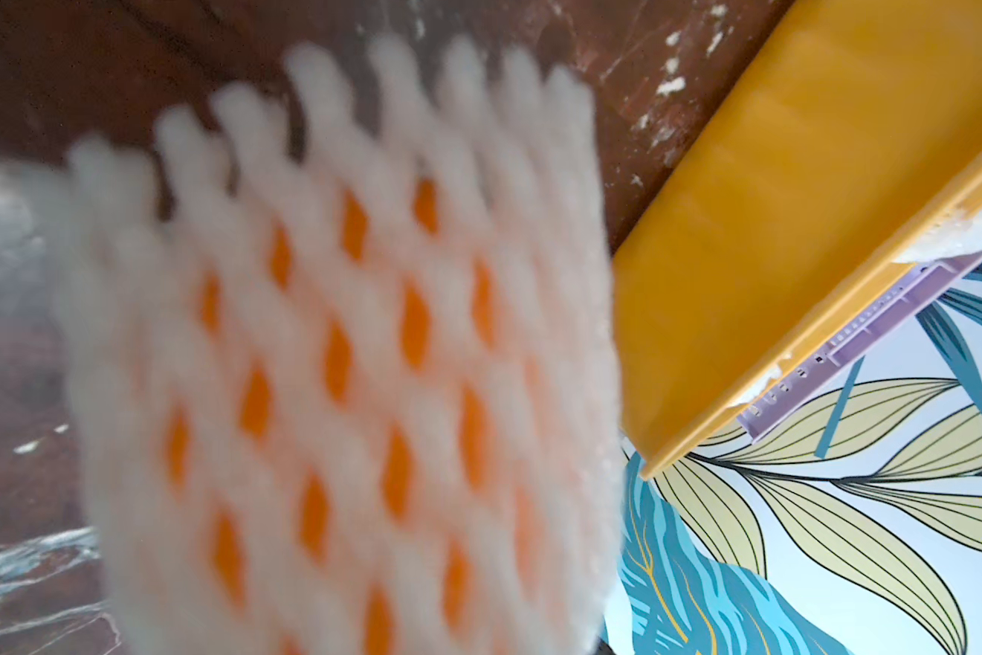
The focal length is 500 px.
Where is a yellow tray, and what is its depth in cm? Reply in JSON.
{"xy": [899, 100], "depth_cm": 11.9}
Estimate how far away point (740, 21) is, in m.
0.14
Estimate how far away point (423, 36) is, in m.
0.09
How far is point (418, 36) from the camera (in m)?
0.09
